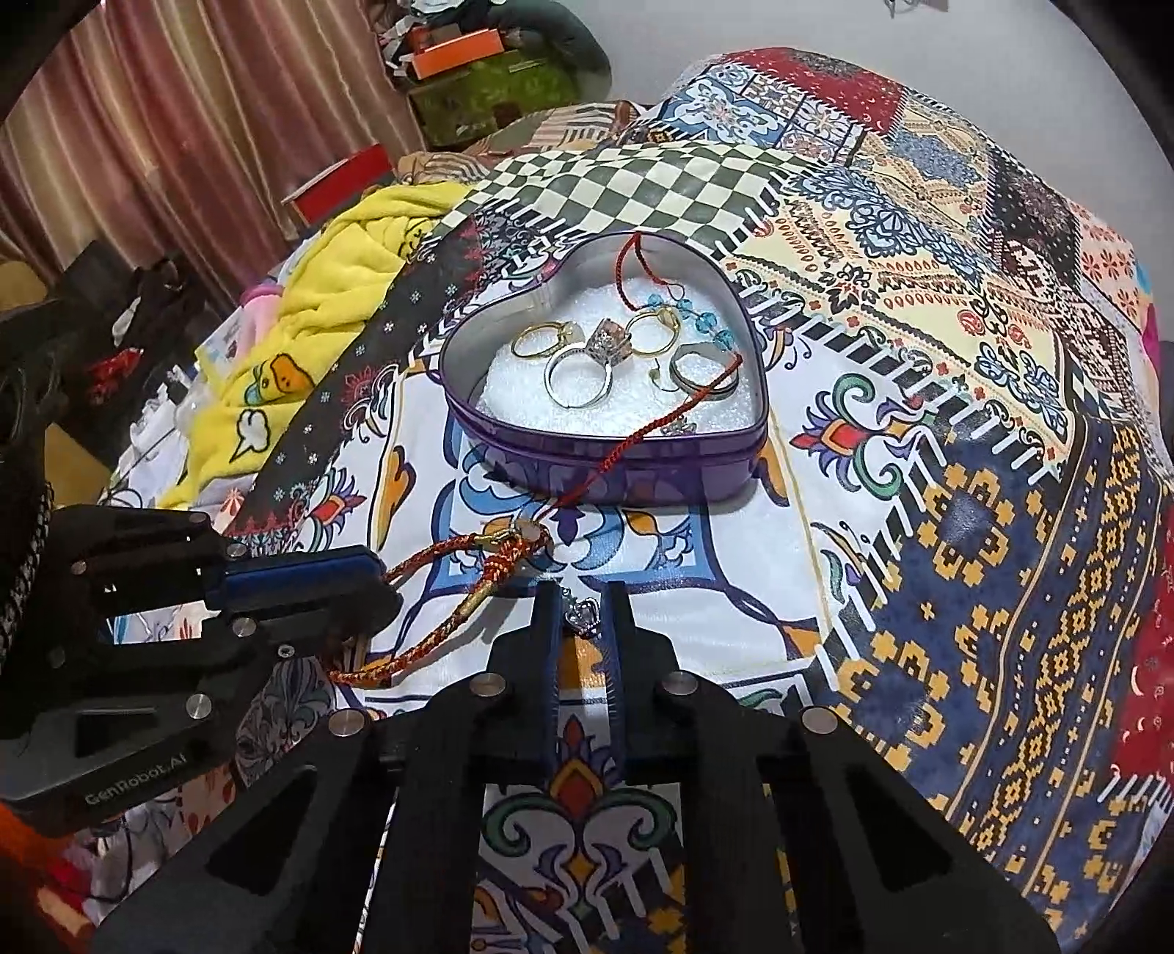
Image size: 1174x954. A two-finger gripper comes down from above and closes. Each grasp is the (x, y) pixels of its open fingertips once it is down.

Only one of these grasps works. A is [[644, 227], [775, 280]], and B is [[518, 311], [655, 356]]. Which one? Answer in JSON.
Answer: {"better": "B", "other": "slips"}

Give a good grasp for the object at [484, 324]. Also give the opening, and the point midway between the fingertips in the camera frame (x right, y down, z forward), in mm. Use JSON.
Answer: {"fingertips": [[429, 433], [671, 318]], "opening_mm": 88, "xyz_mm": [-9, -35, 140]}

